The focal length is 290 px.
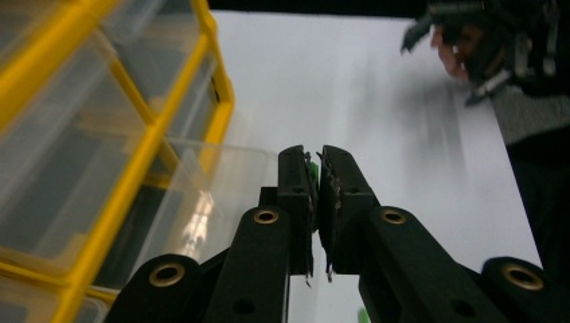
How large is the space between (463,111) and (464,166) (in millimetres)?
89

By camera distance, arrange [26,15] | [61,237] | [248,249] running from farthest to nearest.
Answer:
1. [61,237]
2. [26,15]
3. [248,249]

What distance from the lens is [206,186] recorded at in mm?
289

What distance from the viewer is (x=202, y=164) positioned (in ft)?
0.828

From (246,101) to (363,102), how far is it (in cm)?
16.0

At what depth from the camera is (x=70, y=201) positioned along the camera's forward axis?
0.163m

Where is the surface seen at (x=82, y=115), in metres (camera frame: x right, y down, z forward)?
(-0.114, -0.026, 0.163)

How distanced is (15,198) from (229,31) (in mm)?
436

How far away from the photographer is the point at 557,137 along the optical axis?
15.39 inches

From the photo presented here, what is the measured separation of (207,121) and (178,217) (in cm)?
13.2

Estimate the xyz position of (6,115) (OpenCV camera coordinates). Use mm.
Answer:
(-116, -19, 121)

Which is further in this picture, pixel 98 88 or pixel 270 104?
pixel 270 104

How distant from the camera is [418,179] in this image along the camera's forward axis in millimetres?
327

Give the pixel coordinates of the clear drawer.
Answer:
(222,195)

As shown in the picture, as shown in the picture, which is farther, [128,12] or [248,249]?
[128,12]

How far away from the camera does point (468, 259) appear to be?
279 mm

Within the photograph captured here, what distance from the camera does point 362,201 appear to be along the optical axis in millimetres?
78

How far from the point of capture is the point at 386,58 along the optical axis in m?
0.442
